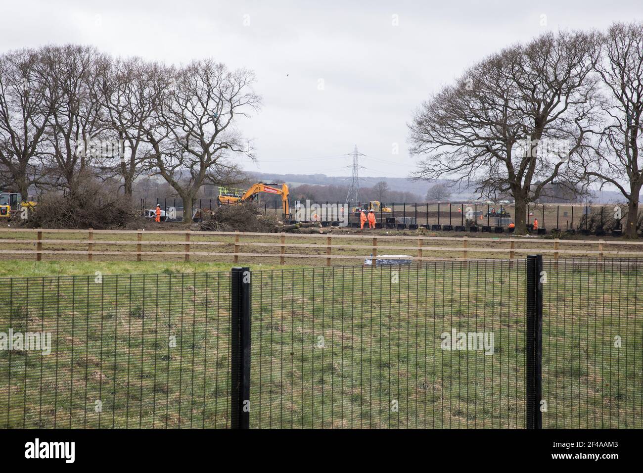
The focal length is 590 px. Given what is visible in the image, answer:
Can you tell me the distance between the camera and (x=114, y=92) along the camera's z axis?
46.4 meters

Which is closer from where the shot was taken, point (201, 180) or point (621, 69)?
point (621, 69)

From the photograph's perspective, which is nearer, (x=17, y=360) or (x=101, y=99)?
(x=17, y=360)

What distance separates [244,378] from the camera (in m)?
4.73

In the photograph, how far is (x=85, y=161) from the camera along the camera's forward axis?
43.9 metres

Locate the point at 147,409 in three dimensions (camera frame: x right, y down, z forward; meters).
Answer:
(-2.01, 1.99, 6.81)

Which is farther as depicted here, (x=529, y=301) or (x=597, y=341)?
(x=597, y=341)

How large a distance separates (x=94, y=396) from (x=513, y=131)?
3344 centimetres

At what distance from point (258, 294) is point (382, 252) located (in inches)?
547

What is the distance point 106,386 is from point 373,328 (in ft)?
14.2

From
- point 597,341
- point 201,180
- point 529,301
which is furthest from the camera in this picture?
point 201,180

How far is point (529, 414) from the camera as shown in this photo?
580cm

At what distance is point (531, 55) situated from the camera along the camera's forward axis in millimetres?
36594

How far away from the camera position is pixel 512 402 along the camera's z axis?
785cm

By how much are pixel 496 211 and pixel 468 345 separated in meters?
55.2

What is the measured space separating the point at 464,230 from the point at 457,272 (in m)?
32.9

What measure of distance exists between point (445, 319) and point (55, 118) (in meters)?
44.0

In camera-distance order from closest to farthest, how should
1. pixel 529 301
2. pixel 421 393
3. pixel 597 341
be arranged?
pixel 529 301, pixel 421 393, pixel 597 341

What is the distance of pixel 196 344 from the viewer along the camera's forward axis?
8383 millimetres

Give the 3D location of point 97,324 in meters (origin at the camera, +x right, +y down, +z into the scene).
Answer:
(-3.34, 1.32, 8.82)

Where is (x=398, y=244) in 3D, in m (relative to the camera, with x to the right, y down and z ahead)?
(3.64, 0.38, 27.84)

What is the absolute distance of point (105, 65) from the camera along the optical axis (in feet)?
153

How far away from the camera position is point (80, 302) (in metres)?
7.76
